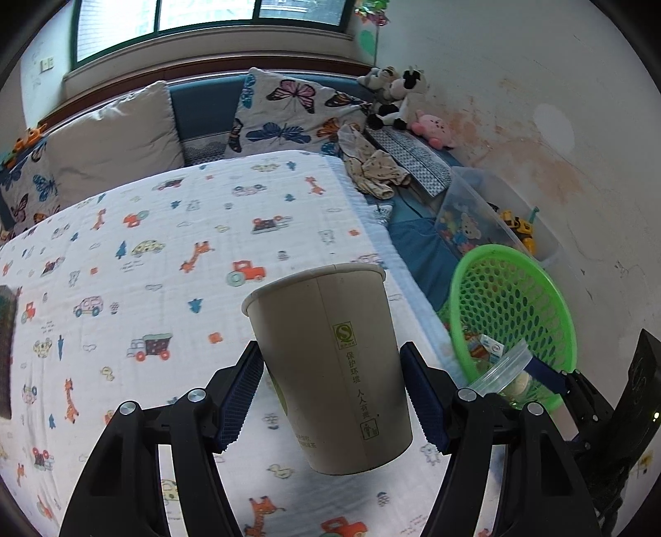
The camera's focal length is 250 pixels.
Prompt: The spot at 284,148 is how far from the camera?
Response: 90.1 cm

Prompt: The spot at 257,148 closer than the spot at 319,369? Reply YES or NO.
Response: NO

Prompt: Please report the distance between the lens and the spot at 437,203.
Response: 89.4 cm

